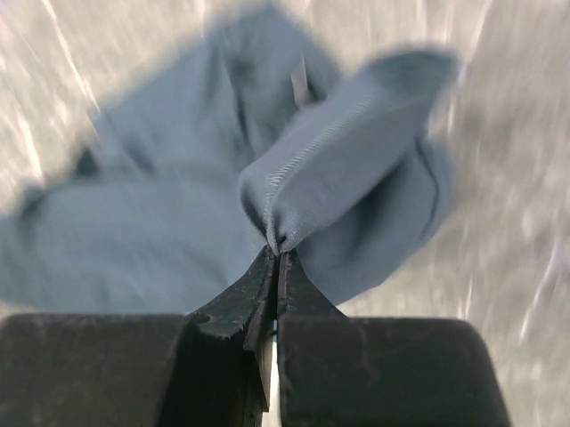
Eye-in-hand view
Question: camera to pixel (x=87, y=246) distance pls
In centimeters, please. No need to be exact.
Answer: Depth: 39 cm.

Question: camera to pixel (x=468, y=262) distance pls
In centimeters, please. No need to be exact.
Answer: Depth: 29 cm.

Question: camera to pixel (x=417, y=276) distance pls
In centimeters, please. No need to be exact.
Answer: Depth: 30 cm.

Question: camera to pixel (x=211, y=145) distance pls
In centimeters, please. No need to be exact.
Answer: Depth: 34 cm.

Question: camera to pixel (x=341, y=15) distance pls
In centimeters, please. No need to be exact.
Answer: Depth: 33 cm.

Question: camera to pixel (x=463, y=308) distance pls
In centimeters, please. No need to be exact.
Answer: Depth: 29 cm.

